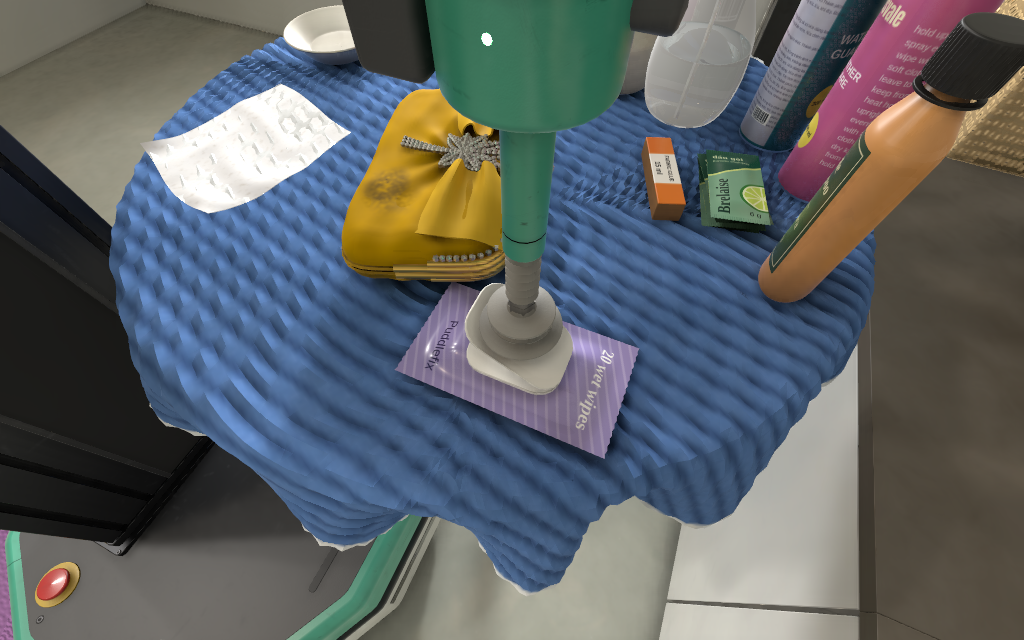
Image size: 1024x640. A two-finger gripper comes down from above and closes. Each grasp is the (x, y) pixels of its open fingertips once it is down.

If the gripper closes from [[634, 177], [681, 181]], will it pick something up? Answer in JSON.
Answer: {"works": true}

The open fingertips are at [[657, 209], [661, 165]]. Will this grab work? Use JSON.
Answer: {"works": false, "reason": "too_narrow"}

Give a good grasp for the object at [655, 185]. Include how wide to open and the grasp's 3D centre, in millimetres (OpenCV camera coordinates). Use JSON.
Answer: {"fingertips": [[633, 182], [685, 184]], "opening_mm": 44, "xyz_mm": [126, -117, 365]}

